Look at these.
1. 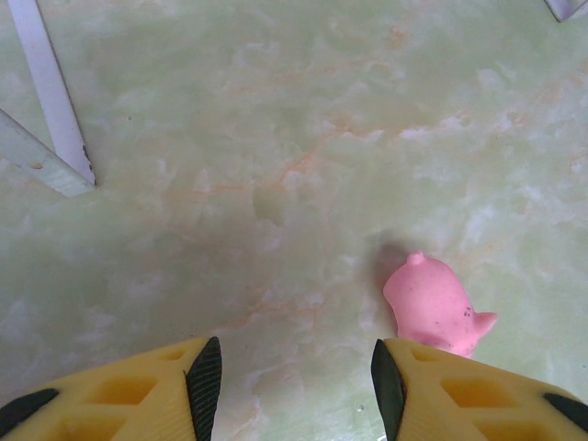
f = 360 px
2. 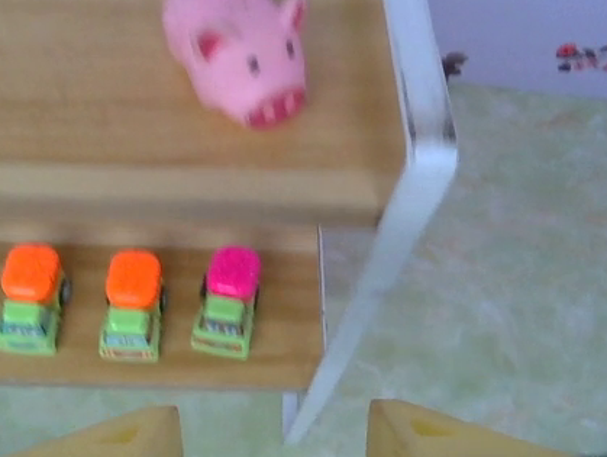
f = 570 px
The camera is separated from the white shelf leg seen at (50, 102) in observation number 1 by 16.2 centimeters.
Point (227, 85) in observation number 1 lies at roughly 17.7 centimeters from the camera.
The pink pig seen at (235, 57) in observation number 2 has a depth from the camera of 13.7 centimeters.
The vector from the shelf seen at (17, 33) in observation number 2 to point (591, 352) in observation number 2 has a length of 50.2 centimeters.
